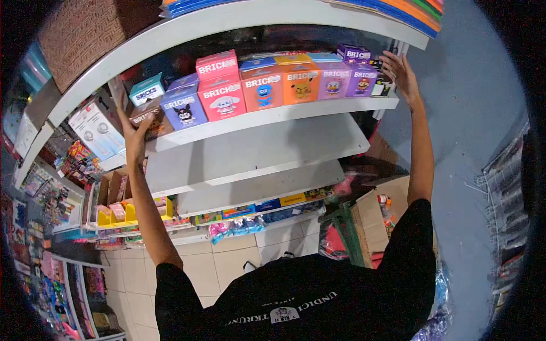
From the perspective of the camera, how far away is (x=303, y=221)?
137.1 centimetres

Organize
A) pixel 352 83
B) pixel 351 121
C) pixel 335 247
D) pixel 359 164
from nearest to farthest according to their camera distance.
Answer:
pixel 352 83
pixel 351 121
pixel 359 164
pixel 335 247

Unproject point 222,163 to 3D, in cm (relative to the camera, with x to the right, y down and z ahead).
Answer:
(-15.4, -3.3, 58.9)

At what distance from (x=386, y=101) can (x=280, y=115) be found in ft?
1.012

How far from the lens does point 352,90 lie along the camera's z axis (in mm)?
347

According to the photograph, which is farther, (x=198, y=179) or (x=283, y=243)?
(x=283, y=243)

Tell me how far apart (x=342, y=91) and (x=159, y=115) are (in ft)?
1.320

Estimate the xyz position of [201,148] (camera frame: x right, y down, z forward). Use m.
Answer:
(-0.249, -0.094, 0.623)

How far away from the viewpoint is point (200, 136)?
36.4 centimetres

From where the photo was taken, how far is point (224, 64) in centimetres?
28.0

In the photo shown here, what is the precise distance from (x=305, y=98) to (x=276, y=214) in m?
1.021

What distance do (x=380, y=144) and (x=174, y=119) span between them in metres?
1.123

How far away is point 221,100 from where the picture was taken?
0.302 m

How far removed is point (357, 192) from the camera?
1.011 m

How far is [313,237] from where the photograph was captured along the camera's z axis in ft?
4.545

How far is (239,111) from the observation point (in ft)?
1.112

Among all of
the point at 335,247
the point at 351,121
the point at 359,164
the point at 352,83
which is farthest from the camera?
the point at 335,247

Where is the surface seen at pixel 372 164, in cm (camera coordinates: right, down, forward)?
(68.1, -5.8, 98.4)

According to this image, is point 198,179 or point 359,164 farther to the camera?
point 359,164

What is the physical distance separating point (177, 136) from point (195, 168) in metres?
0.254

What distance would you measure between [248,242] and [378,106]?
131.2 cm

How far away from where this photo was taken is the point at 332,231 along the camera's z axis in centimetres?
131.1

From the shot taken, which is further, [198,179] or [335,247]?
[335,247]
